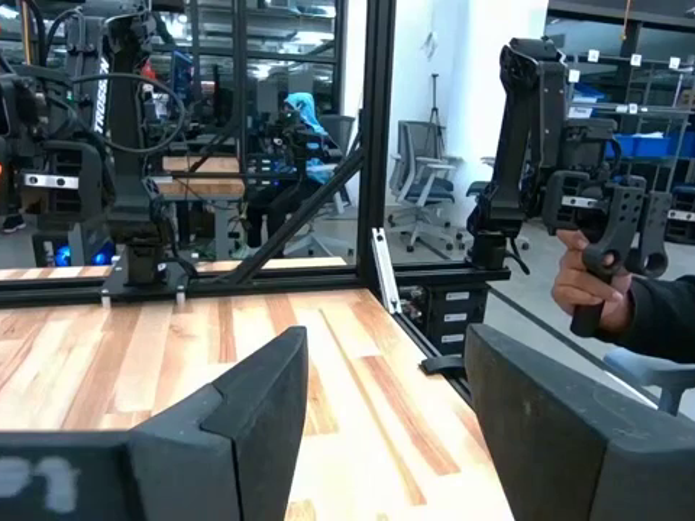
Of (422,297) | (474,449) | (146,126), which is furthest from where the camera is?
(422,297)

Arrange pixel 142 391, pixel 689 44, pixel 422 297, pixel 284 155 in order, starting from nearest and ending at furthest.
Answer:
pixel 142 391 → pixel 422 297 → pixel 284 155 → pixel 689 44

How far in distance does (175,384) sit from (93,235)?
188.8 centimetres

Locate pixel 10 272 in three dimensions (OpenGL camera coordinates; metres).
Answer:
(-0.585, -0.021, -0.808)

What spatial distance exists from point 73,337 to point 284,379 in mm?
633

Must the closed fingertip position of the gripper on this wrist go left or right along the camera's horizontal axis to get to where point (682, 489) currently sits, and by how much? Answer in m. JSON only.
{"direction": "right", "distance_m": 0.024}

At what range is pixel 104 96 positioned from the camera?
55.1cm

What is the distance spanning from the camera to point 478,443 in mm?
437

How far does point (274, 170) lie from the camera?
2282 millimetres

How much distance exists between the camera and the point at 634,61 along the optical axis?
14.994 feet

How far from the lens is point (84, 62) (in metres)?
0.533

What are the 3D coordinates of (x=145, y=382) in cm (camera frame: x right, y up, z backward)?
(-22.2, -13.4, -51.2)

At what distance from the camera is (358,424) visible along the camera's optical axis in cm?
45.6

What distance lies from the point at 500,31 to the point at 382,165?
3.886 metres

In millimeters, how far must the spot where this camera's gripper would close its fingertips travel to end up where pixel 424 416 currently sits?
398

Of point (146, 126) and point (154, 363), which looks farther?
point (146, 126)

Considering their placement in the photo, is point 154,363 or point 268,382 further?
point 154,363

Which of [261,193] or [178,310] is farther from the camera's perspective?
[261,193]

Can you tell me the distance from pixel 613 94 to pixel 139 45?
17.251 feet

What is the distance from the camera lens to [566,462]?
0.067m

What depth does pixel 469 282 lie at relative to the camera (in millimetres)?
862

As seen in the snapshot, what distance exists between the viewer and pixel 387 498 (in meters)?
0.369

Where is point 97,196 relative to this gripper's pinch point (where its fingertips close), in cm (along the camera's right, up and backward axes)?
(-20.9, 7.1, -26.1)

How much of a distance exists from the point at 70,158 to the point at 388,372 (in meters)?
0.390

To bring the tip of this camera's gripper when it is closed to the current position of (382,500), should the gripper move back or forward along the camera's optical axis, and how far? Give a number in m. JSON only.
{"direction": "forward", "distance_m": 0.258}

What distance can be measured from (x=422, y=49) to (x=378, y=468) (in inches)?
178.15

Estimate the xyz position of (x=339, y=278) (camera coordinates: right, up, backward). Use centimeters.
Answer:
(-1.4, -3.2, -82.1)
